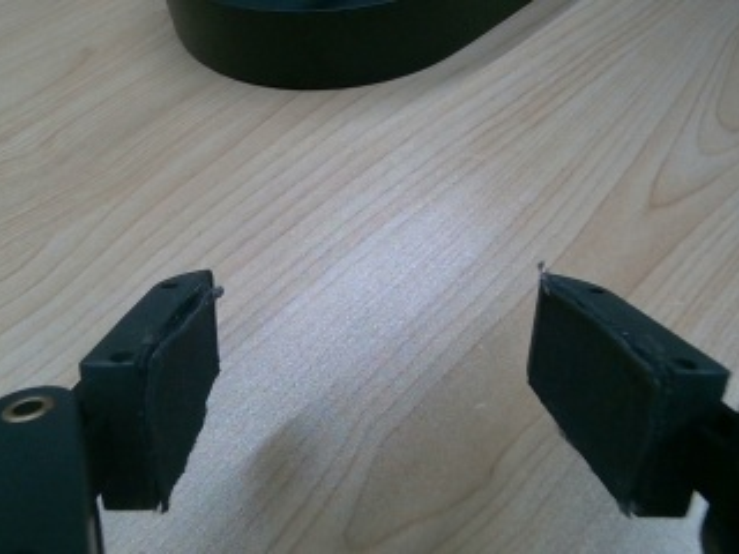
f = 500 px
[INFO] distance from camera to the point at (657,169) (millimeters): 164
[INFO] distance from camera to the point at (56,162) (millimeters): 174
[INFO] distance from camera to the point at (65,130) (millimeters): 185
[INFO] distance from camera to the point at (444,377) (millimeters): 127
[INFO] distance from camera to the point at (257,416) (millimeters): 122
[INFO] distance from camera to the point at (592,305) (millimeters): 84
